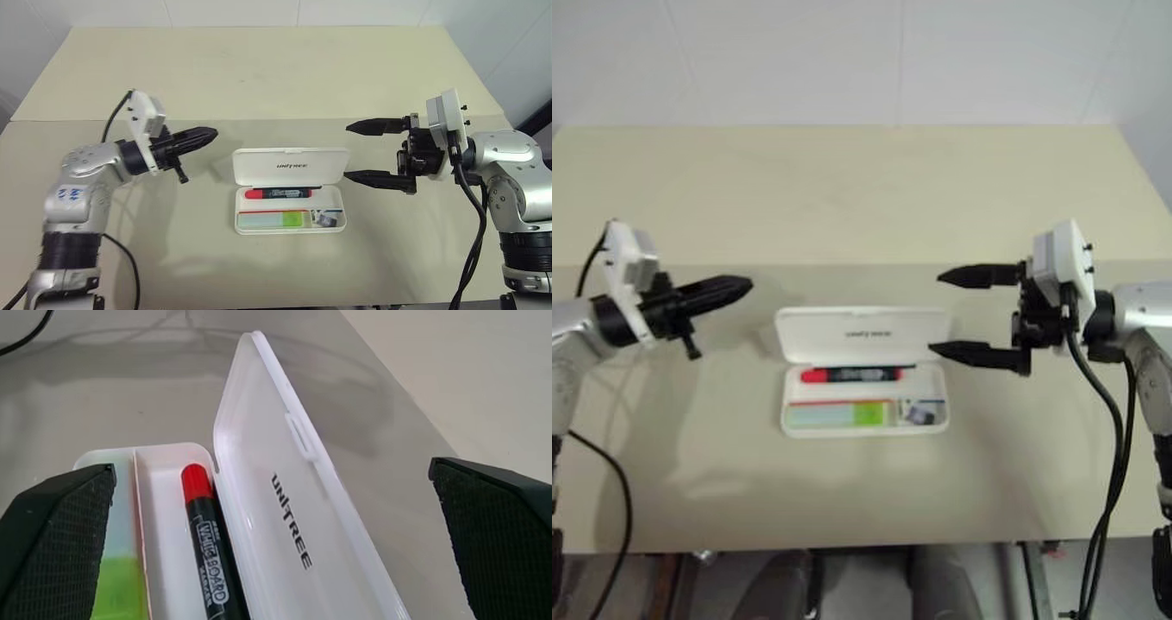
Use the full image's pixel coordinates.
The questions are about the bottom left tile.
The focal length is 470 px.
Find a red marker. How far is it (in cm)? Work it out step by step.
Location: (209, 560)
Endpoints: (198, 568), (229, 561)
Span in the image = sqrt((229 - 198)**2 + (568 - 561)**2) = 32 px
True span ~ 1.7 cm
Distance = focal length * true span / span in the image = 470 * 1.7 / 32 = 25.0 cm
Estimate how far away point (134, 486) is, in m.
0.30
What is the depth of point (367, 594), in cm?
14.9
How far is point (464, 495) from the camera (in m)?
0.09
